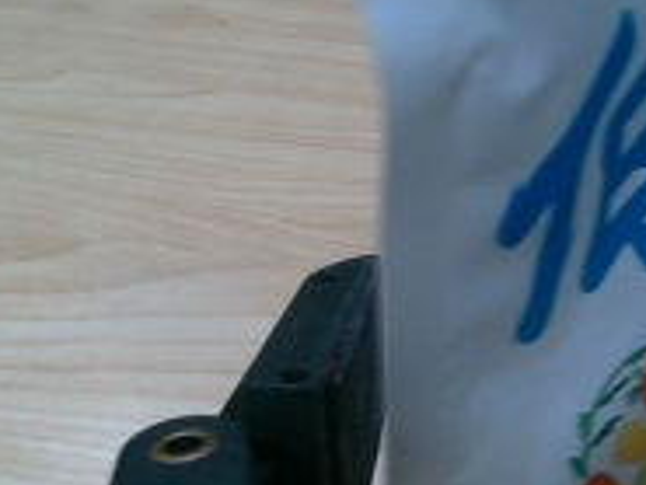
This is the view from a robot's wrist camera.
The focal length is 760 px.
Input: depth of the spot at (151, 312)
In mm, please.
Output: About 233 mm.
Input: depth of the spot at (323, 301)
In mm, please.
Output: About 92 mm.
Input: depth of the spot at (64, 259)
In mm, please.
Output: About 255 mm.
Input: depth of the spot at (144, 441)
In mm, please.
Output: About 72 mm.
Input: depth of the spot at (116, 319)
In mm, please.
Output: About 232 mm.
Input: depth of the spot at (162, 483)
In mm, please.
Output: About 66 mm.
